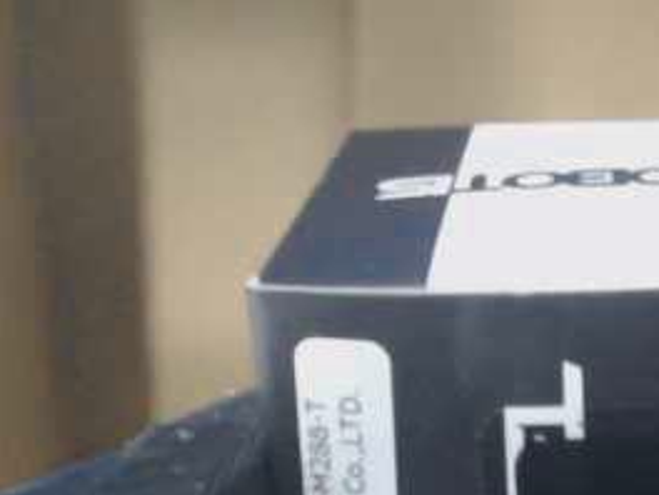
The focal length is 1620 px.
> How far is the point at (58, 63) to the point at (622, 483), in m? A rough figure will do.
0.24 m
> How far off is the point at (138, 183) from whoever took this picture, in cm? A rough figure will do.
35 cm
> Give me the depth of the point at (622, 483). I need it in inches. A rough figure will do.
5 in
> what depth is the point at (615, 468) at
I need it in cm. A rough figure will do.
12 cm
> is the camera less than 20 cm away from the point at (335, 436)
Yep
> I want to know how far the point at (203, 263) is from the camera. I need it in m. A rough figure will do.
0.35 m
